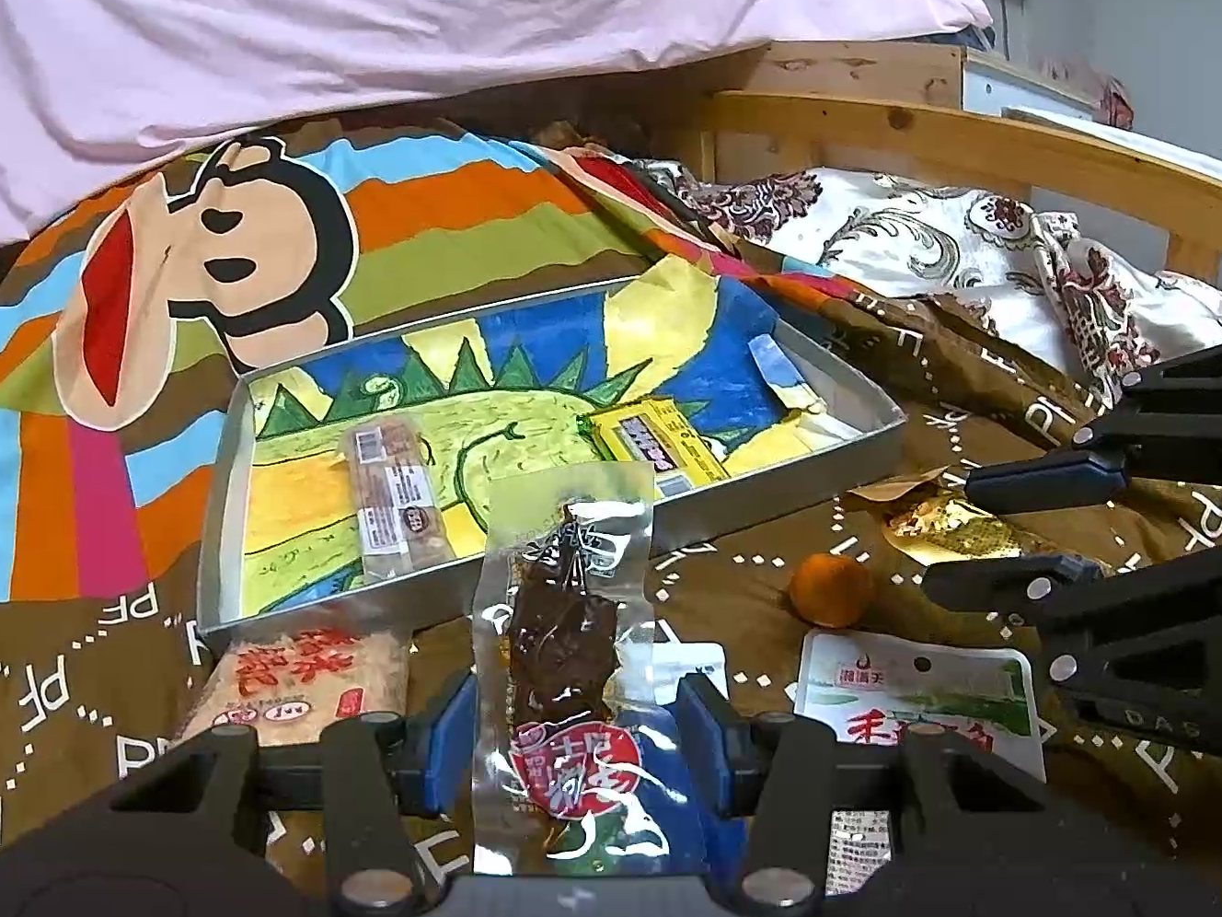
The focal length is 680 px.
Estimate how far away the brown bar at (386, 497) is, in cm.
32.3
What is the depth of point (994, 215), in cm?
42.0
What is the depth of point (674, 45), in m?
0.632
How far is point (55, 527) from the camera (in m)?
0.304
